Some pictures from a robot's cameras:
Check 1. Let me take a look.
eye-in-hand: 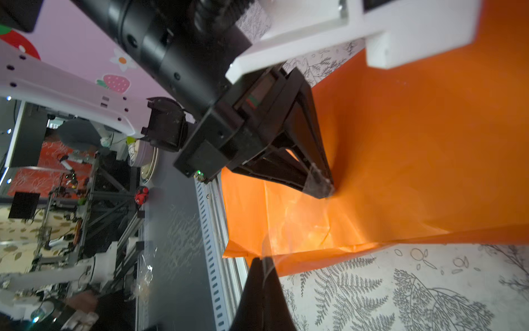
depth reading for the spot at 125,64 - 0.553 m
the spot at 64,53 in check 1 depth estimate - 0.482 m
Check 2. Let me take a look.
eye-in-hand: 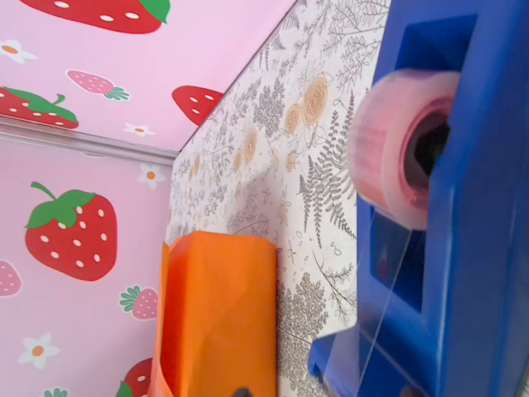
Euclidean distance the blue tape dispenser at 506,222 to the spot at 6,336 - 0.933 m
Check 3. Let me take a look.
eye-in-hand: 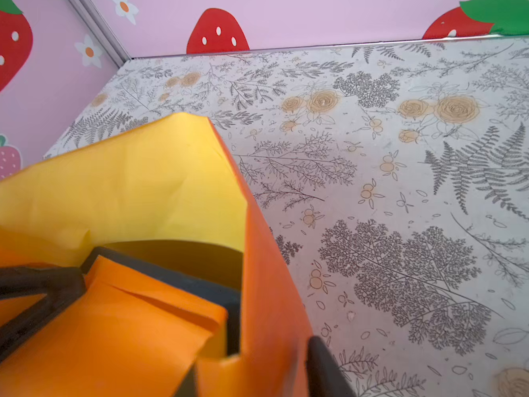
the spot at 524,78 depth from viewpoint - 0.286 m
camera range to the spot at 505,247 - 0.209 m
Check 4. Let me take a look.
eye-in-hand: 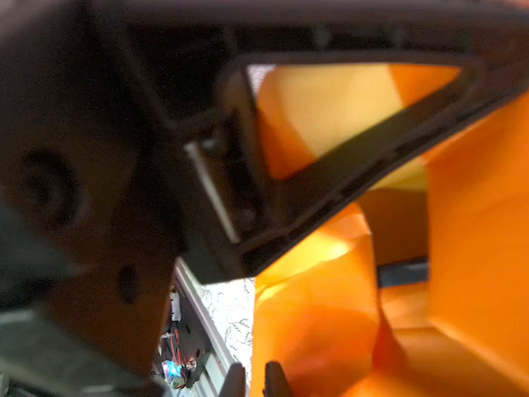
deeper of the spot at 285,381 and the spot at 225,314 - the spot at 225,314
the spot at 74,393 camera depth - 0.048 m
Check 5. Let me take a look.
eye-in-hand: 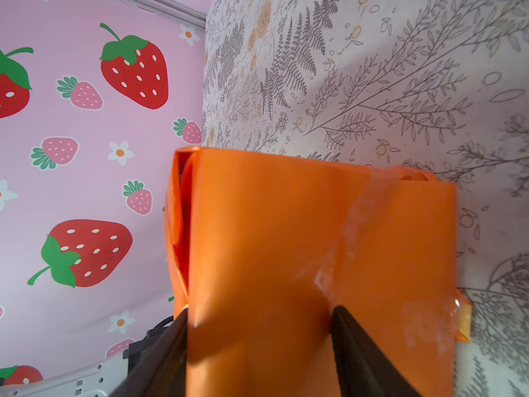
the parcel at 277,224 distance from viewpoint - 0.082 m
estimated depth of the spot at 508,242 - 0.104 m
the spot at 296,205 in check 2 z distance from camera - 0.325 m
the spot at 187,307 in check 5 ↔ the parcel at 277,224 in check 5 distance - 0.049 m
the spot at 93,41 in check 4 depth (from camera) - 0.039 m
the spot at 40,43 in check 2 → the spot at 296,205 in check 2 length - 0.481 m
